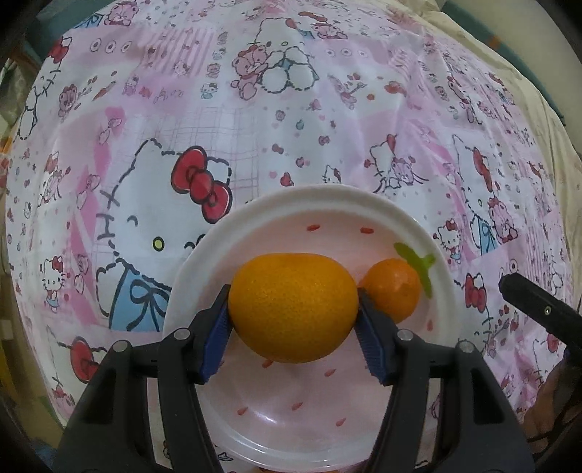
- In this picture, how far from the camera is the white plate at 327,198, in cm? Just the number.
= 13.8
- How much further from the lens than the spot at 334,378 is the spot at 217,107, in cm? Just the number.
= 2.7
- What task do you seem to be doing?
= I seem to be picking up a round orange fruit from a plate or placing it there.
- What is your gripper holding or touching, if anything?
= My gripper's black fingers are around a round orange fruit.
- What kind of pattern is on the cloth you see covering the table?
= The cloth is white with a printed cartoon pattern that includes red bows and pink and blue drawings.
